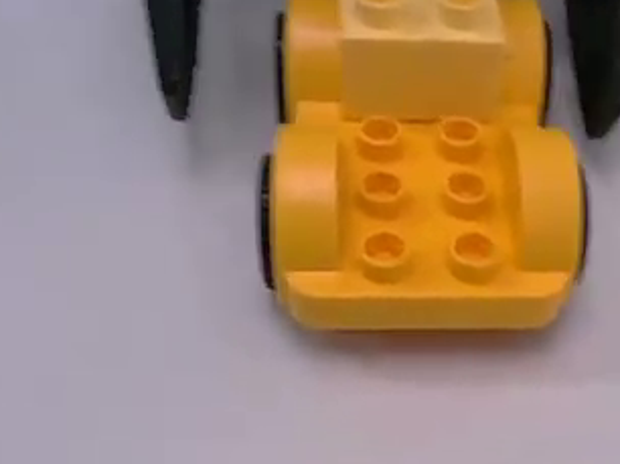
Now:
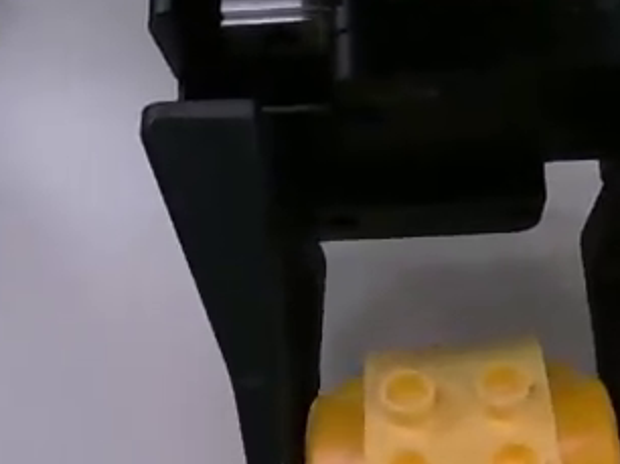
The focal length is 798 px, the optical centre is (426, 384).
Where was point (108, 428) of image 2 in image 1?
[82, 55]
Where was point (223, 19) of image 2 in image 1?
out of view
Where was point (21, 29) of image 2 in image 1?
out of view
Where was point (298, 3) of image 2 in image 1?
out of view
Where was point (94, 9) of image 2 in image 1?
out of view
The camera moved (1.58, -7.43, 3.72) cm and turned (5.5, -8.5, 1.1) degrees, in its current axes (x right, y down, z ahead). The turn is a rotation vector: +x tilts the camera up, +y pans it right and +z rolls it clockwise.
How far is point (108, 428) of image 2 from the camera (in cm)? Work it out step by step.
Match in image 1: (82, 55)
Lens distortion: small
Corrected for the turn = (82, 55) rotated by (-5.5, 8.5, -1.1) degrees = (219, 160)
Parallax in y = 160 - 428 = -268 px
Pixels from centre = 160 - 384 = -224 px
Depth = (focal length · move down - pixels from centre · move ahead) / parallax = (798 · (-7.43) - (-224) · 3.72) / (-268) = (-5929.14 - (-833.28)) / (-268) = -5095.86 / (-268) = 19.0 cm
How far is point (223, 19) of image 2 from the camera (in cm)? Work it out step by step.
Match in image 1: out of view, so can't triangulate
Depth by eye ≈ 13.4 cm
